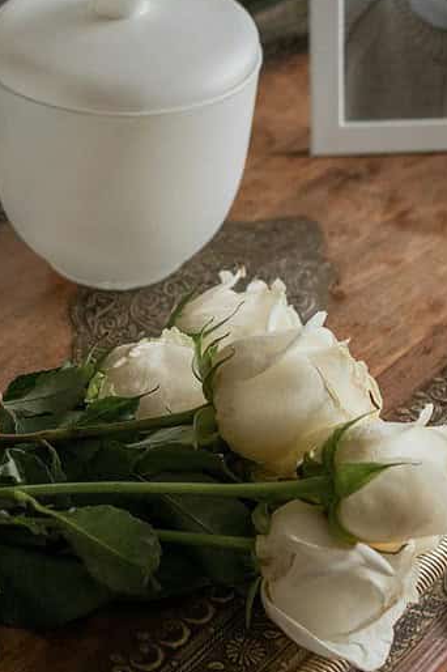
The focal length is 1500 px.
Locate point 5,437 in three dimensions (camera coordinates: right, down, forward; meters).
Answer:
(-0.10, 0.05, 0.73)

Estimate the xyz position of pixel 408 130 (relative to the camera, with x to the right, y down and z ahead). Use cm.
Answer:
(13, -15, 108)

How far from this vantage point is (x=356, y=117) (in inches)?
42.4

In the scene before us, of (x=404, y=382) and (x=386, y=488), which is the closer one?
(x=386, y=488)

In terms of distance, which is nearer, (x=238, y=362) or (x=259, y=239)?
(x=238, y=362)

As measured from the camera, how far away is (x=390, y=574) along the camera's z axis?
65 cm

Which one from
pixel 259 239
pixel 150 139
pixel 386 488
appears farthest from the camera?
pixel 259 239

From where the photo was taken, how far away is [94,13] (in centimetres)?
85

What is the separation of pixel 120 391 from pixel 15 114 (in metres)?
0.20

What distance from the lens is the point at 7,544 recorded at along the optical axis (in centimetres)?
72

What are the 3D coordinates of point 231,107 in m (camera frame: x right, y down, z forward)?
(0.00, -0.13, 0.85)

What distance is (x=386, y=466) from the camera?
0.64 metres

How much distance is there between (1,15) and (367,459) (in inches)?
15.0

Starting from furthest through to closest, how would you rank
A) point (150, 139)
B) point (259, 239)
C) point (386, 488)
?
point (259, 239) → point (150, 139) → point (386, 488)

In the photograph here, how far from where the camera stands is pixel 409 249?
3.24 feet

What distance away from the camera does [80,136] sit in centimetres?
83

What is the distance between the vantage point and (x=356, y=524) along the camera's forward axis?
0.64m

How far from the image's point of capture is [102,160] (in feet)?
2.76

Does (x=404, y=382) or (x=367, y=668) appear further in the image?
(x=404, y=382)

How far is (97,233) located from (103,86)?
10cm

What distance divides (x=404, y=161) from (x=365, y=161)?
0.03 meters

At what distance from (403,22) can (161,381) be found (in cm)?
44

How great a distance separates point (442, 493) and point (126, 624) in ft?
0.58
